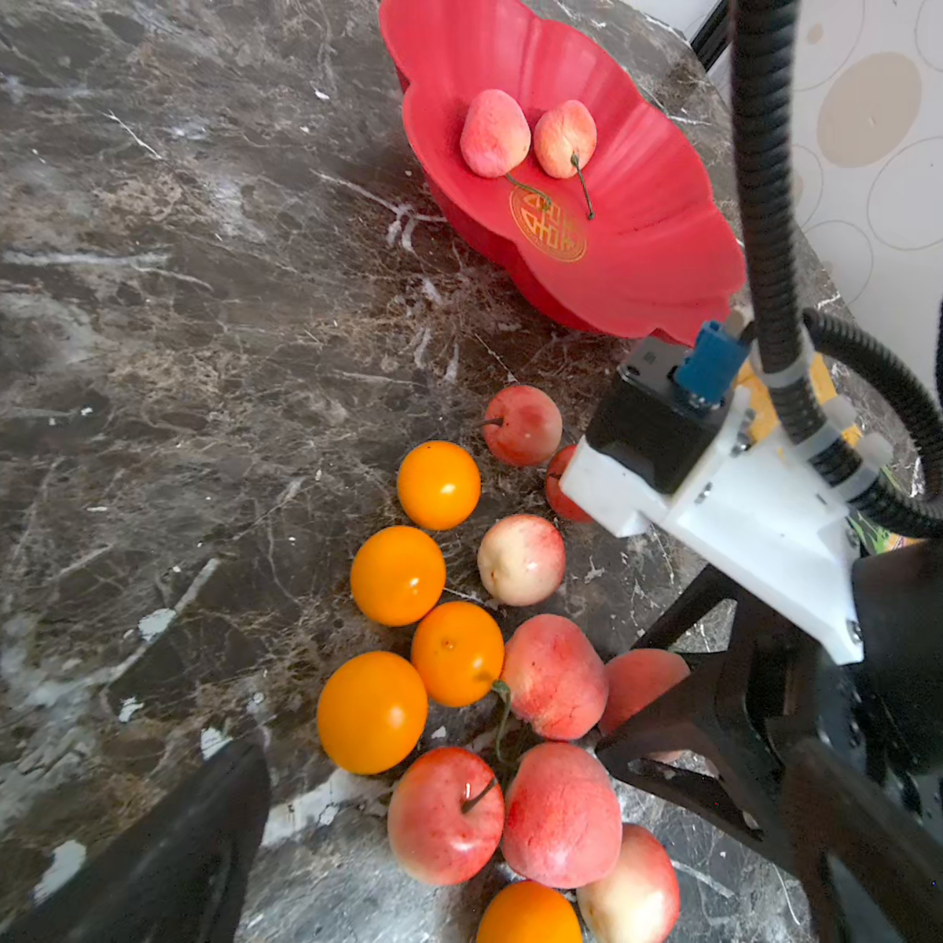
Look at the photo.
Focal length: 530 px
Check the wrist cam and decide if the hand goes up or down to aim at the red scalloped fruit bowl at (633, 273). Nudge it up.
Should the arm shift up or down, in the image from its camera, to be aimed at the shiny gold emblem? Up, in the image.
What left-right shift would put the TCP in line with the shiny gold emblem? It's 2.1 cm right.
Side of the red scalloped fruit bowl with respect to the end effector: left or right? Pretty sure it's right.
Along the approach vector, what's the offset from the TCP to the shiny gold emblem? 31.6 cm.
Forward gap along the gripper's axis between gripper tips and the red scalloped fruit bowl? Around 32.8 cm forward.
